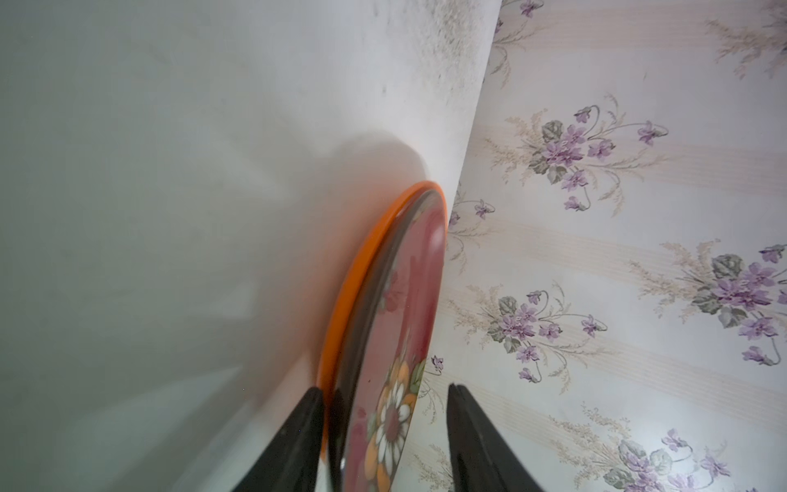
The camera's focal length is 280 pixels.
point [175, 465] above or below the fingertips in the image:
below
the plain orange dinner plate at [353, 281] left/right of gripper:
left
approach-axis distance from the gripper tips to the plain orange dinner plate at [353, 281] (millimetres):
20
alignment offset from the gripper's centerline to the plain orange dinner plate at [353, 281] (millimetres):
13 to the left, then 32 up
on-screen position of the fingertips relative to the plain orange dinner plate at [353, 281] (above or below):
below
